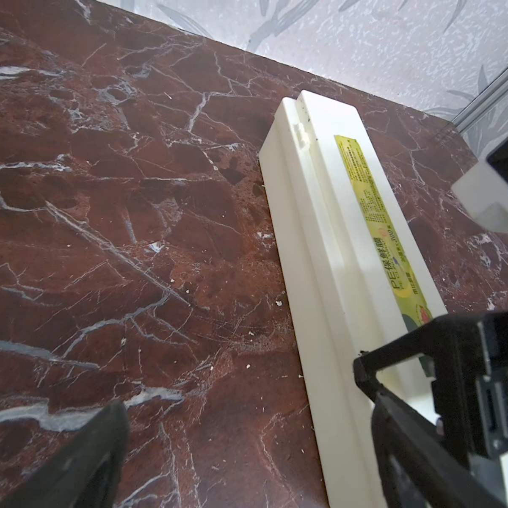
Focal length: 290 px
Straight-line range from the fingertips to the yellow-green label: 7.1 in.
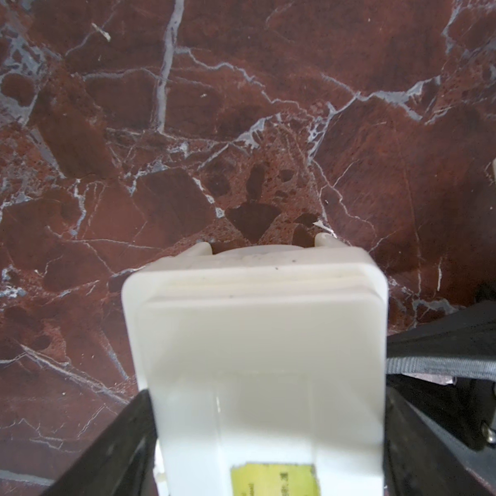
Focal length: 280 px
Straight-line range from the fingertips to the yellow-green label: 0.8 in.
